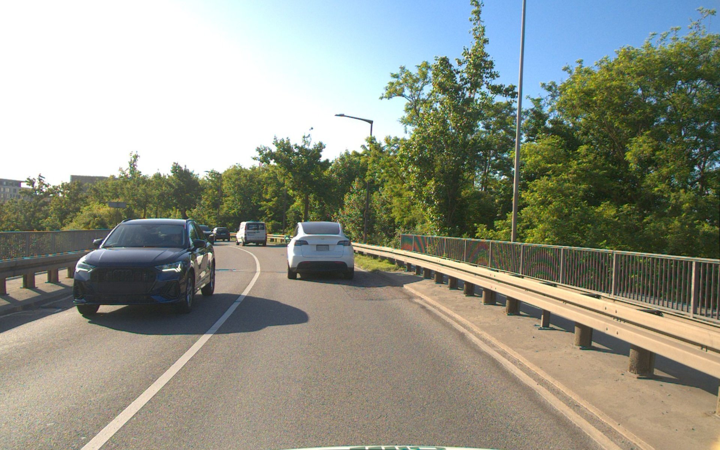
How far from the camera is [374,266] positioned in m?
20.5

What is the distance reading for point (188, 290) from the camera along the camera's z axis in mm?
10631

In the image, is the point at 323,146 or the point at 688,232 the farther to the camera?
the point at 323,146

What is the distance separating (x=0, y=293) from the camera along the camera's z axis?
38.3 feet

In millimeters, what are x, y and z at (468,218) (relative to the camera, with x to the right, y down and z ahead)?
(5551, -140, 32740)

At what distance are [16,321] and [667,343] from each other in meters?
9.24

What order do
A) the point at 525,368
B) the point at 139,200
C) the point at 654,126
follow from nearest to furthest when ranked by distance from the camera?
the point at 525,368 < the point at 654,126 < the point at 139,200

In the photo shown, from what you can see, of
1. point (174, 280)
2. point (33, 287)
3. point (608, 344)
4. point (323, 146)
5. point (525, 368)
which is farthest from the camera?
point (323, 146)

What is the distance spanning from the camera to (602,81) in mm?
19293

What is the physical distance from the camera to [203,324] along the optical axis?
363 inches

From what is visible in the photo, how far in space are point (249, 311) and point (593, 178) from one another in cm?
1295

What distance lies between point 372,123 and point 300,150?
6.99 metres

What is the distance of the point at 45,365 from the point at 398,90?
87.2 ft

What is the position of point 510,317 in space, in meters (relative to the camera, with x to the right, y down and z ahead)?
(2.21, 1.40, 9.28)

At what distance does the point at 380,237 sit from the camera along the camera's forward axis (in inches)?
1726

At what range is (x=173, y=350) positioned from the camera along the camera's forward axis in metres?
7.25

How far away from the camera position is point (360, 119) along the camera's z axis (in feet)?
138

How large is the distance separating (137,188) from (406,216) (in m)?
47.3

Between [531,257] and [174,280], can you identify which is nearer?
[174,280]

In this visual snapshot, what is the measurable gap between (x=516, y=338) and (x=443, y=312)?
2.81 metres

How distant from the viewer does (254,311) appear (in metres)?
10.6

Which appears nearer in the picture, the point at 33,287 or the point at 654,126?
the point at 33,287

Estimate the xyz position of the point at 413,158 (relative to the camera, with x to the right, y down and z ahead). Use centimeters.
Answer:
(203, -260, 2601)
